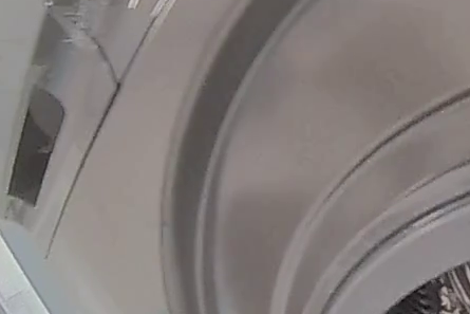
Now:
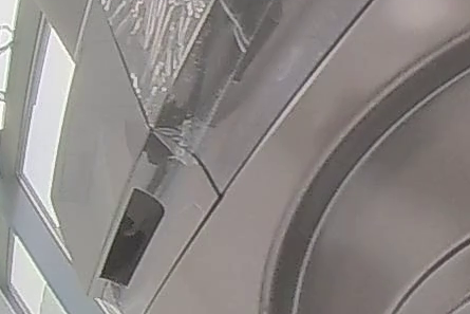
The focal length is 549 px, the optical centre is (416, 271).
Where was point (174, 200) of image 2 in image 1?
[73, 95]
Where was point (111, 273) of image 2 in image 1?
[19, 191]
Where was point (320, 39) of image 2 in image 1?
out of view
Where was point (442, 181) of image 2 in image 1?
[360, 58]
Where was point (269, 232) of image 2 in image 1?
[169, 128]
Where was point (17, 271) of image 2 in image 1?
out of view
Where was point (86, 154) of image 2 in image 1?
out of view
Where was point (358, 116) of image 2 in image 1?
out of view
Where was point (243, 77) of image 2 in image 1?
out of view
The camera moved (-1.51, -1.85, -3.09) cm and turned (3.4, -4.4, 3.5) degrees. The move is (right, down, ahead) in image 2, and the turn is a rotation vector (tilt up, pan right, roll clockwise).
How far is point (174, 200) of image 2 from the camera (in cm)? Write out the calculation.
In image 1: (73, 95)
Lens distortion: too large to triangulate
Depth ≈ 24.3 cm
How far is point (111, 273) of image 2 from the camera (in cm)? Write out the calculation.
In image 1: (19, 191)
Lens distortion: too large to triangulate
Depth ≈ 32.7 cm
